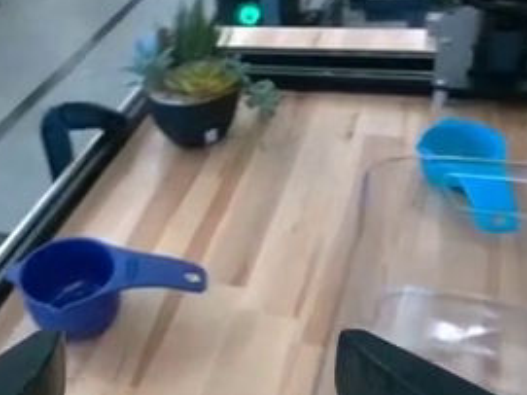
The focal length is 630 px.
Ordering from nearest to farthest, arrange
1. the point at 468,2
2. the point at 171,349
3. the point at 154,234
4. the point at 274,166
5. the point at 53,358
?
the point at 53,358 → the point at 171,349 → the point at 154,234 → the point at 274,166 → the point at 468,2

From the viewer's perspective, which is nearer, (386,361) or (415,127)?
(386,361)

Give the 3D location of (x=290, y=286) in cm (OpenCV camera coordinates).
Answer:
(1.9, 6.9, 49.0)

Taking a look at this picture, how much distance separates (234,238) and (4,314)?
0.201m

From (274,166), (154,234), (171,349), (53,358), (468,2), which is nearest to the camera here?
(53,358)

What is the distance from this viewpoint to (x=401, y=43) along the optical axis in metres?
0.826

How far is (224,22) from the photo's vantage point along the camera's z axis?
207.6 cm

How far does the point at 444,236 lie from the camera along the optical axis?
0.536 metres

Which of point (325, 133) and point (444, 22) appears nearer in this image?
point (325, 133)

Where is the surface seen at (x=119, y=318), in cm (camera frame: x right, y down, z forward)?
(-11.0, 9.2, 46.7)

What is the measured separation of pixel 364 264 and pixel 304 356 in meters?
0.107

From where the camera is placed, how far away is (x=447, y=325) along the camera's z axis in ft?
1.494

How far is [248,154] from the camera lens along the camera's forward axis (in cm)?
65.2

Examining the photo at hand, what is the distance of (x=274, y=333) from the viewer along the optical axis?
45.2cm

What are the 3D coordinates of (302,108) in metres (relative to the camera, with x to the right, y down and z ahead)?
(0.039, -0.098, 0.728)

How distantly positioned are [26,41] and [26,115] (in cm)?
95.9

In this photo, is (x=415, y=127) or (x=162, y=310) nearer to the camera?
(x=162, y=310)

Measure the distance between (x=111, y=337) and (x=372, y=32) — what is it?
590 millimetres

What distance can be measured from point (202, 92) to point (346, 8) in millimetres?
1945

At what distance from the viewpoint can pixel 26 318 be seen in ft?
1.530

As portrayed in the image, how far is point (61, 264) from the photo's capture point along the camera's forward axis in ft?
1.554

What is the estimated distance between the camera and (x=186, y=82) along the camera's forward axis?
2.062 ft

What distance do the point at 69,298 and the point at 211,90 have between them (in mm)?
259
